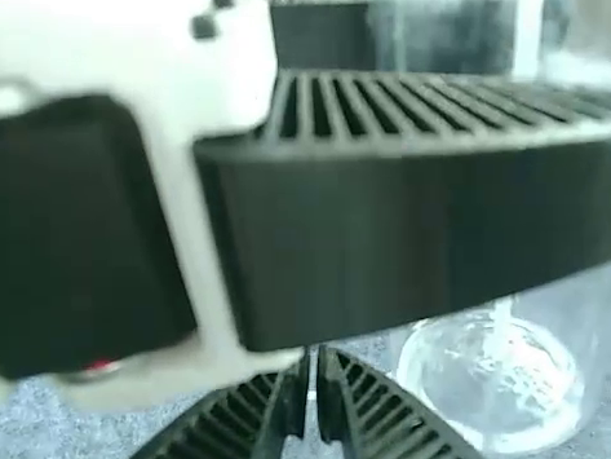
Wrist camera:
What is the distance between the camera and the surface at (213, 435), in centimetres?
9.6 cm
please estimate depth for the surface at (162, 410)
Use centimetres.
24.3 cm
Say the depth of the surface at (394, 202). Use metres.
0.056 m
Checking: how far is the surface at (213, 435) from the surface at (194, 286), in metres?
0.041 m
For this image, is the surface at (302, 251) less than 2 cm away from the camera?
no
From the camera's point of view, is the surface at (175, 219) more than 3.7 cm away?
yes
